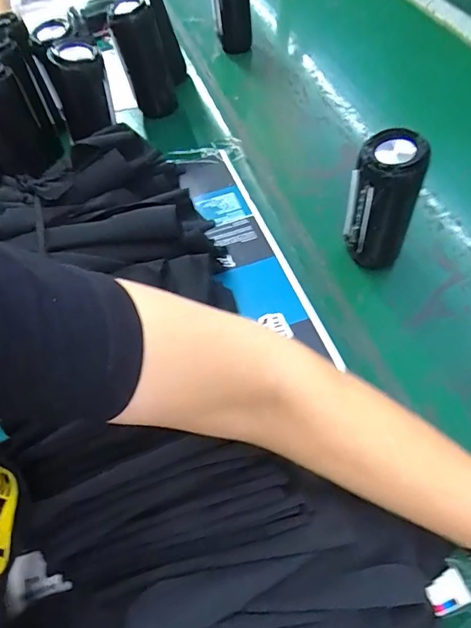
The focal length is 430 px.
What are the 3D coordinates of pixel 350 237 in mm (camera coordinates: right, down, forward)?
(124, -83, 469)

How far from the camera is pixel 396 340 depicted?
1.413 feet

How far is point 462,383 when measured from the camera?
1.340ft

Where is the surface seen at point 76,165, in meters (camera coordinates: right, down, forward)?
(-0.156, -0.146, 0.424)

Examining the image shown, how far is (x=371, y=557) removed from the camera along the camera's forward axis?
0.278 m

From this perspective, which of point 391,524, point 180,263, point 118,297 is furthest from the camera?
point 180,263

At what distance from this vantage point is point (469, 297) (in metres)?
0.459

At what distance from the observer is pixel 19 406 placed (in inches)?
7.42

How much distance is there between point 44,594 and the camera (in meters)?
0.319

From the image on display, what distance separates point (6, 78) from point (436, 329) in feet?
1.694

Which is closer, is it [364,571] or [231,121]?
[364,571]

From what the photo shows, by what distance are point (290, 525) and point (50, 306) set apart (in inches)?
8.27

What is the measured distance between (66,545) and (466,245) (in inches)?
19.30

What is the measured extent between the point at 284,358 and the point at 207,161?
417 mm

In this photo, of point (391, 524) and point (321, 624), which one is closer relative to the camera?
point (321, 624)

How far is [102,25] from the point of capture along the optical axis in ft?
2.239

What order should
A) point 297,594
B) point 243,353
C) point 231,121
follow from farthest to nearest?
point 231,121 > point 297,594 > point 243,353

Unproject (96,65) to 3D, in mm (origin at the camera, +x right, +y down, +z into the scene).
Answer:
(-156, -279, 485)

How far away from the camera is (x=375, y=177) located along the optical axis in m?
0.389

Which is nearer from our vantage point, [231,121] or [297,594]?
[297,594]

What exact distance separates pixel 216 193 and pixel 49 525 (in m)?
0.410

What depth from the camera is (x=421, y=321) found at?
1.452ft

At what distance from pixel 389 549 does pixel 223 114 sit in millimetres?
605
